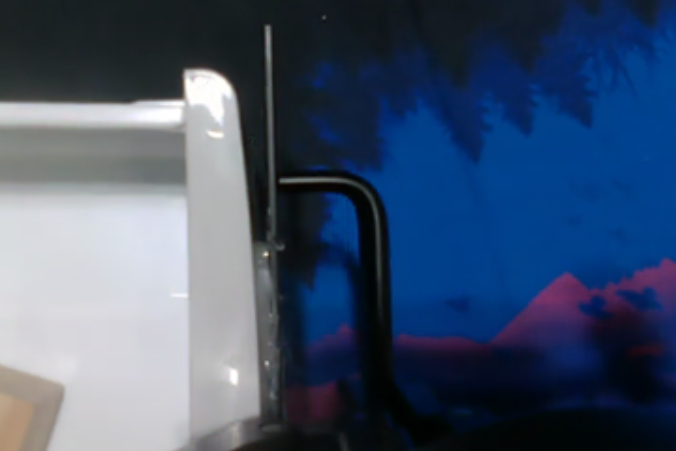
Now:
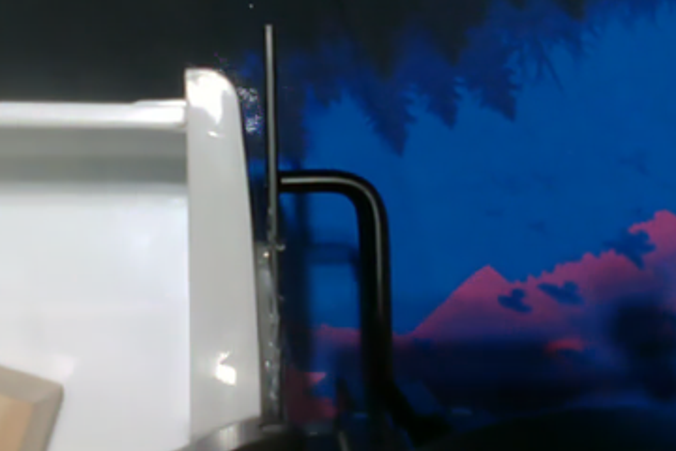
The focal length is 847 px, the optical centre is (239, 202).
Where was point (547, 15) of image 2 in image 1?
[621, 22]
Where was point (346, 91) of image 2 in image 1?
[420, 99]
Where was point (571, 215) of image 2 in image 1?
[648, 220]
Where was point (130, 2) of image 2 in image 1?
[202, 13]
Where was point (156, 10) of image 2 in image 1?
[228, 21]
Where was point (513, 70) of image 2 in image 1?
[588, 76]
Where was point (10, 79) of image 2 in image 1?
[82, 92]
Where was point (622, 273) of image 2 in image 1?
out of view
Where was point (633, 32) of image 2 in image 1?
out of view
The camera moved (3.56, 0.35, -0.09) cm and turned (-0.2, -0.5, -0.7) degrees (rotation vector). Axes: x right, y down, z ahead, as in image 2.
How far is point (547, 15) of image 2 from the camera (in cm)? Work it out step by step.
In image 1: (621, 22)
Lens distortion: small
With the camera's turn undone = (621, 22) rotated by (0.2, 0.5, 0.7) degrees = (632, 23)
Disparity in x = 632 - 547 = 85 px
Pixels from centre = 632 - 239 = 393 px
Depth = (focal length * move right - pixels from centre * move ahead) / disparity = (847 * 3.56 - 393 * (-0.09)) / 85 = (3015.32 - (-35.37)) / 85 = 3050.69 / 85 = 35.9 cm
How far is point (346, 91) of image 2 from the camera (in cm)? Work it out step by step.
In image 1: (420, 99)
Lens distortion: small
With the camera's turn undone = (420, 99) rotated by (0.2, 0.5, 0.7) degrees = (429, 98)
Disparity in x = 429 - 346 = 83 px
Pixels from centre = 429 - 239 = 190 px
Depth = (focal length * move right - pixels from centre * move ahead) / disparity = (847 * 3.56 - 190 * (-0.09)) / 83 = (3015.32 - (-17.1)) / 83 = 3032.42 / 83 = 36.5 cm
